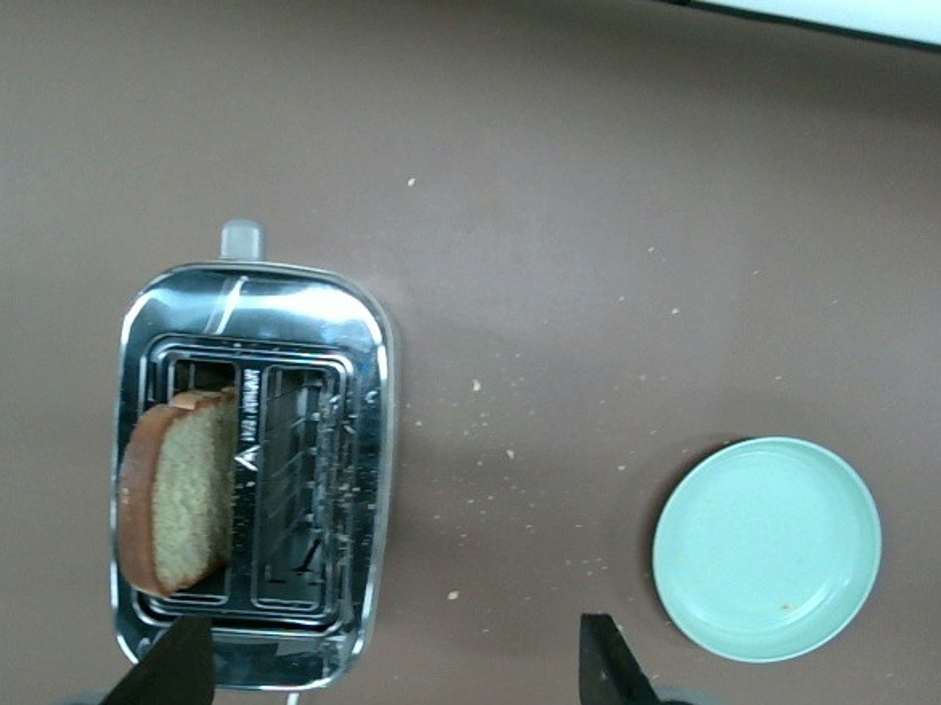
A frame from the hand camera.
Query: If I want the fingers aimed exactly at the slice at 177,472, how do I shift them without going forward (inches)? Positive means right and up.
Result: (-4.9, +0.3)
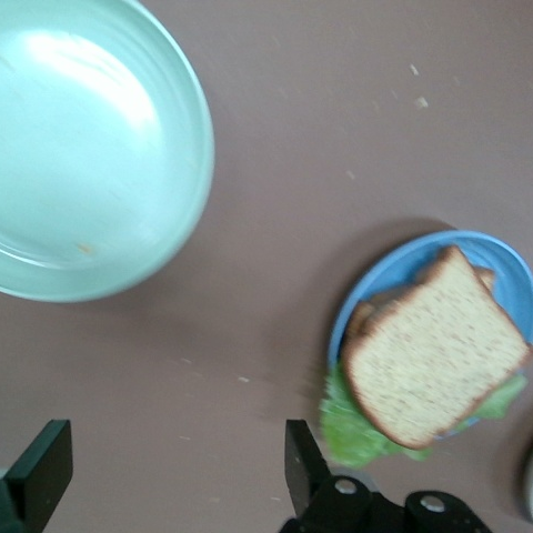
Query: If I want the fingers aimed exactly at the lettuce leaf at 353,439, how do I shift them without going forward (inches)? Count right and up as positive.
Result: (+5.1, -3.6)
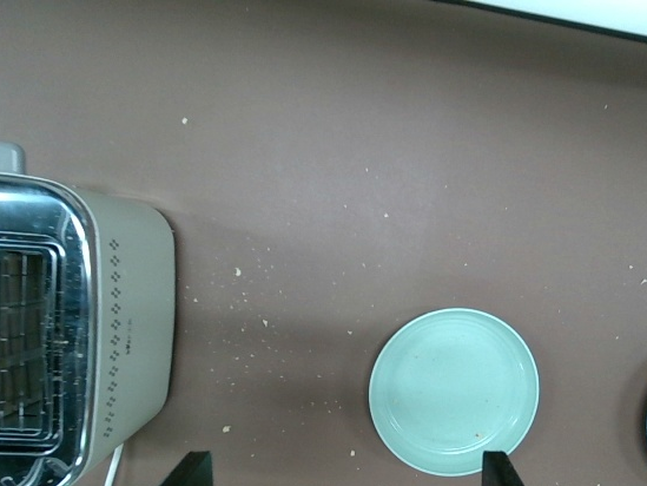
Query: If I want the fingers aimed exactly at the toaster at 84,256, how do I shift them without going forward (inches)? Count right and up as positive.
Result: (-8.2, +2.8)
